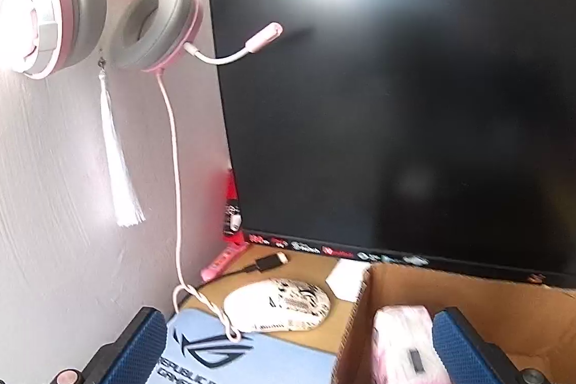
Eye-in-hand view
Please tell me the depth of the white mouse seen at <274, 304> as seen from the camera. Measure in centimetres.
It's roughly 32.2cm from the lens.
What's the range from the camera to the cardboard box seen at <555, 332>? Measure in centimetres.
About 23.0cm from the camera.
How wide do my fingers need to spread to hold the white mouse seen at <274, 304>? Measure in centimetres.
Something like 5.7cm.
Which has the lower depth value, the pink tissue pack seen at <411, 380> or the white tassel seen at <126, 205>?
The pink tissue pack is nearer the lens.
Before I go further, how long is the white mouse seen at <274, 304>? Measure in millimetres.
Approximately 120mm.
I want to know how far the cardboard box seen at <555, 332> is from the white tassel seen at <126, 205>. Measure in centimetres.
Best guess: 45.3cm.
